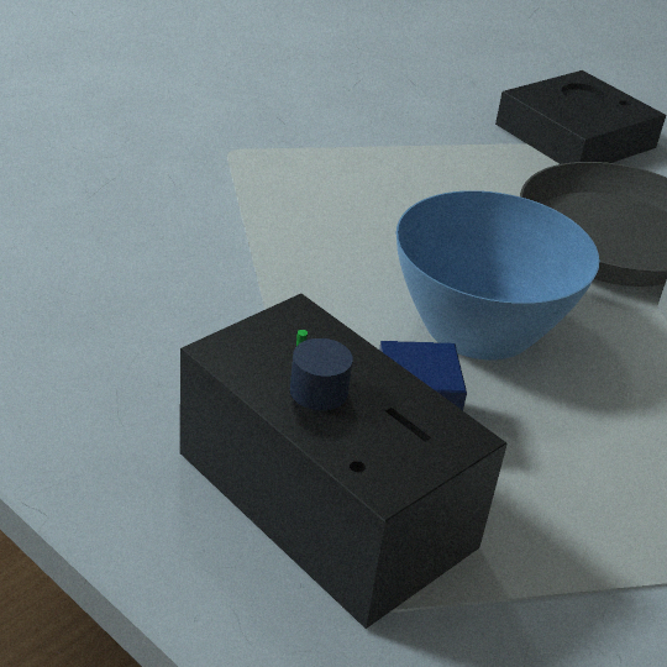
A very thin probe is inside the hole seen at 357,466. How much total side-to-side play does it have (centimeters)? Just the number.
0.7
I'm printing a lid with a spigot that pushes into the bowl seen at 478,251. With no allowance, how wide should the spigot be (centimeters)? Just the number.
10.9
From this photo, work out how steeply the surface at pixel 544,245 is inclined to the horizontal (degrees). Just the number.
69
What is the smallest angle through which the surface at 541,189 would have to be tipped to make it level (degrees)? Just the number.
55
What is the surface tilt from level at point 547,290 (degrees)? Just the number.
63
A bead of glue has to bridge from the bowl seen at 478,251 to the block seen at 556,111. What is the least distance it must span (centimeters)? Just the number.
15.7
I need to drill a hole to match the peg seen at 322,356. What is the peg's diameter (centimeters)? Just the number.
2.5
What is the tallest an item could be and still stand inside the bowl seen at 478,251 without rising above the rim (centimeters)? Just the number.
5.5
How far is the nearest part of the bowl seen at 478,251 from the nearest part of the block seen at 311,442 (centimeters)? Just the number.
7.2
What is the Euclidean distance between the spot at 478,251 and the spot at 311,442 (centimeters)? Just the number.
24.5
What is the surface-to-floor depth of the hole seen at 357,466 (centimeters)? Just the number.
0.4
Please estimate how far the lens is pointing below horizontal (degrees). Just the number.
38
